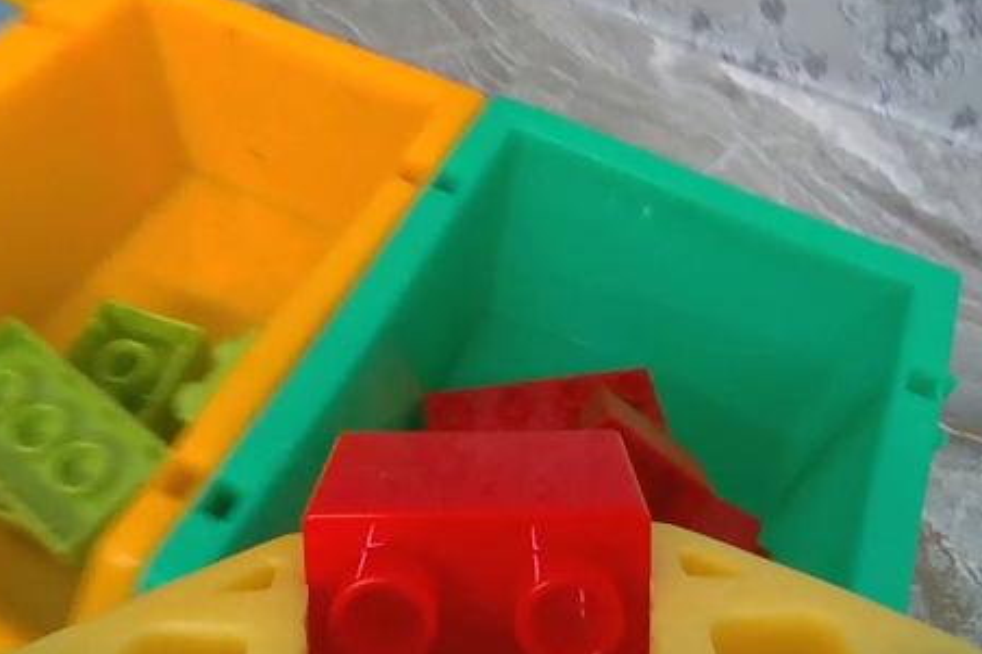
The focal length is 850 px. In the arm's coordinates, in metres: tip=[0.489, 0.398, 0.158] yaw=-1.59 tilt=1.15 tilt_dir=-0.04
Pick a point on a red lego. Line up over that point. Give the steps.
Red lego: pixel (483, 570)
Where the gripper would land: (475, 576)
Offset right in the picture: about 0.000 m
Offset up in the picture: about -0.008 m
Picture right, in the arm's axes = (cos(yaw), sin(yaw)) = (cos(-1.59), sin(-1.59)) = (-0.019, -1.000)
Picture up, in the arm's axes = (-sin(yaw), cos(yaw)) = (1.000, -0.019)
Move = offset right * picture right + offset up * picture up = 0.000 * (-0.019, -1.000) + (-0.008) * (1.000, -0.019) = (-0.008, 0.000) m
New position = tip + move = (0.489, 0.398) + (-0.008, 0.000) = (0.481, 0.398) m
Length of the move = sqrt((-0.008)^2 + 0.000^2) = 0.008 m
Lined up already (within 0.02 m)? 0.008 < 0.02, so yes
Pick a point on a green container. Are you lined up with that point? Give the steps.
Green container: pixel (746, 320)
Where the gripper would land: (475, 576)
Offset right in the picture: about 0.074 m
Offset up in the picture: about 0.093 m
Picture right, in the arm's axes = (cos(yaw), sin(yaw)) = (cos(-1.59), sin(-1.59)) = (-0.019, -1.000)
Picture up, in the arm's axes = (-sin(yaw), cos(yaw)) = (1.000, -0.019)
Move = offset right * picture right + offset up * picture up = 0.074 * (-0.019, -1.000) + 0.093 * (1.000, -0.019) = (0.092, -0.076) m
New position = tip + move = (0.489, 0.398) + (0.092, -0.076) = (0.581, 0.322) m
Length of the move = sqrt(0.092^2 + (-0.076)^2) = 0.119 m
Lined up (within 0.02 m)? 0.119 >= 0.02, so no
